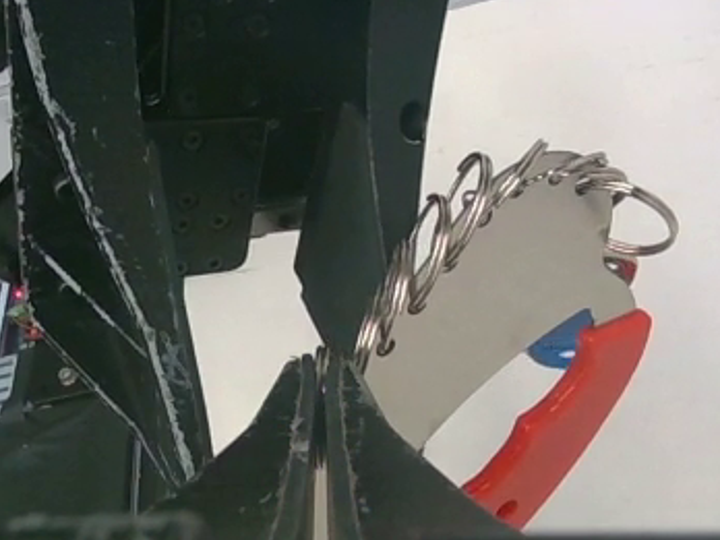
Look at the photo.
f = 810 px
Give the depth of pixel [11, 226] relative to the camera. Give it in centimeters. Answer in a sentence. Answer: Seen from the camera, pixel [11, 226] lies at a depth of 50.9 centimeters.
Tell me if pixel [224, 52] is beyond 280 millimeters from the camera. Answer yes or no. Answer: No
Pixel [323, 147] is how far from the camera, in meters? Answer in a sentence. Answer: Measured from the camera, pixel [323, 147] is 0.203 meters away.
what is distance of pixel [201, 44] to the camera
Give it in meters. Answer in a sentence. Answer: The camera sees pixel [201, 44] at a depth of 0.173 meters.
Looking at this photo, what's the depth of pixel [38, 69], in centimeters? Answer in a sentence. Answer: The distance between the lens and pixel [38, 69] is 14.6 centimeters.
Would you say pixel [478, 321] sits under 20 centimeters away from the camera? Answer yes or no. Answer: Yes
